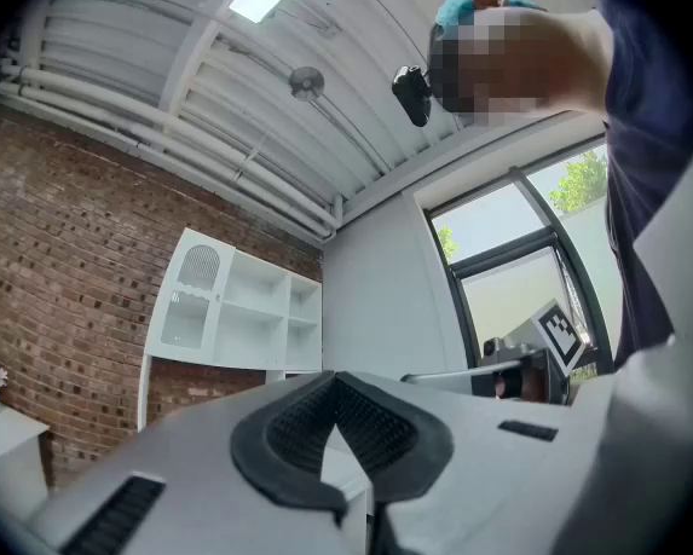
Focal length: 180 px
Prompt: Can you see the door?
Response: yes

